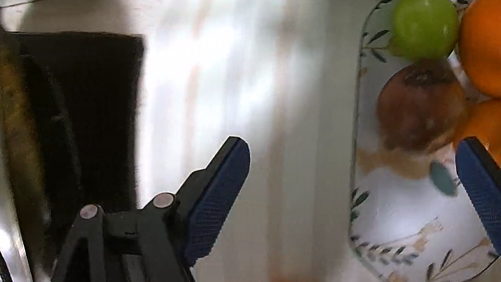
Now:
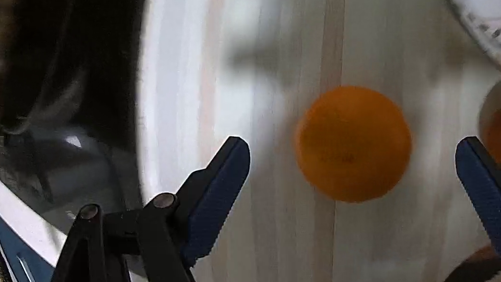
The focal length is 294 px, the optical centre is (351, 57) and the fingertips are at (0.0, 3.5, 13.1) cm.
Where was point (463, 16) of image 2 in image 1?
[364, 252]
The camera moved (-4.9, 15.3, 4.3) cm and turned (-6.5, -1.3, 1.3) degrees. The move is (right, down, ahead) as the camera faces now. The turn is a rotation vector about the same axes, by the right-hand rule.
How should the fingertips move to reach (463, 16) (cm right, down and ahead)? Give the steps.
In image 1: (364, 252)
Lens distortion: too large to triangulate
Depth by eye: about 16.4 cm
Right of the camera: about 6.6 cm
Down from the camera: about -2.5 cm
Offset = (right, down, depth) - fingertips = (6.6, -2.5, 16.4) - (0.0, 3.5, 13.1) = (6.6, -6.0, 3.3) cm
Would closing now pinch that exact spot? no
